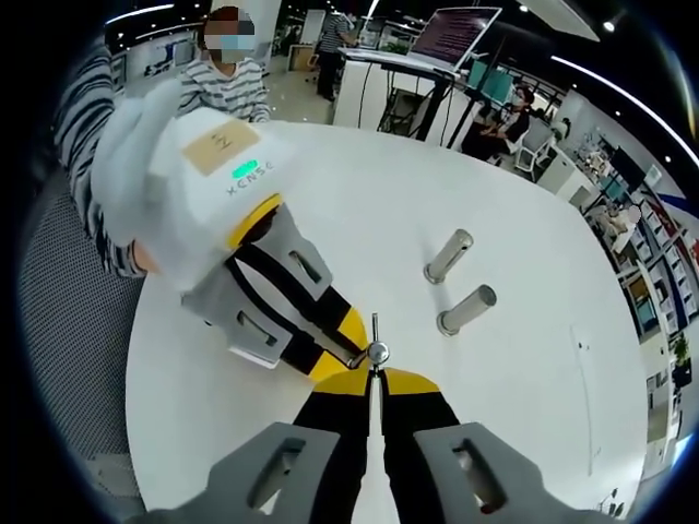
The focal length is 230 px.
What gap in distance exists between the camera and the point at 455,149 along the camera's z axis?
1845mm

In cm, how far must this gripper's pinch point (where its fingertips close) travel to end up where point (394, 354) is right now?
6.5

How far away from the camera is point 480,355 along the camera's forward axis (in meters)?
0.200

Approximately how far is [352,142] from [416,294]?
0.990 feet

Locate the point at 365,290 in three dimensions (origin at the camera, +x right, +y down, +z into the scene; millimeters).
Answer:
(2, 22, 214)

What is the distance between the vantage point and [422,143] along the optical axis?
0.447m

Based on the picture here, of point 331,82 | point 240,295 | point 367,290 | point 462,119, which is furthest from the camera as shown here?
point 331,82

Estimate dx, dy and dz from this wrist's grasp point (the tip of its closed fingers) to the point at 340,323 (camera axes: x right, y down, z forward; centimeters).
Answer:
(-1.9, -2.5, 2.3)

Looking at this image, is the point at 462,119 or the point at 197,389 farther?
the point at 462,119

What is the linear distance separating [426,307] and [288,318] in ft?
0.422

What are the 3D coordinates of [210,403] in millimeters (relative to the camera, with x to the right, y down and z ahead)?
(-117, 105, 126)

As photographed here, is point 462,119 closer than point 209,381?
No

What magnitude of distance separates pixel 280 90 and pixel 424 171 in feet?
11.874

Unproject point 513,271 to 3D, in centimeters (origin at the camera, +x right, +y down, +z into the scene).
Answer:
(21.6, 0.6, 28.2)

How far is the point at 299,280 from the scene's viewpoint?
13.7 cm

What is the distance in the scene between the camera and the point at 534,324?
237 millimetres

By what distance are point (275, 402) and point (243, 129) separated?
0.170 meters

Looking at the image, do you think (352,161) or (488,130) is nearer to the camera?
(352,161)

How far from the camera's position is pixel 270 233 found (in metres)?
0.126

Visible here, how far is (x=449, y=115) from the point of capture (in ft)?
5.132

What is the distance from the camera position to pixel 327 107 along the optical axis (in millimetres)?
2297

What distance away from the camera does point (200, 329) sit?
0.156 m

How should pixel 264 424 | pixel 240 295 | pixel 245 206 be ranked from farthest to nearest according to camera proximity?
1. pixel 264 424
2. pixel 240 295
3. pixel 245 206

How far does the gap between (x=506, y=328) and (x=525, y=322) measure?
0.043 m

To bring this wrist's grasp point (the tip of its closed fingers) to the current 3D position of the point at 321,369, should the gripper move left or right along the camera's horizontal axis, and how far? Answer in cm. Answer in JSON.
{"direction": "left", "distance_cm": 3.0}

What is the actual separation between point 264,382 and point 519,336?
270 mm

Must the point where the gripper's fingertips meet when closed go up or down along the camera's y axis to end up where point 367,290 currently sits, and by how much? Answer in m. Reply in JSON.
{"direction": "up", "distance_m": 0.040}
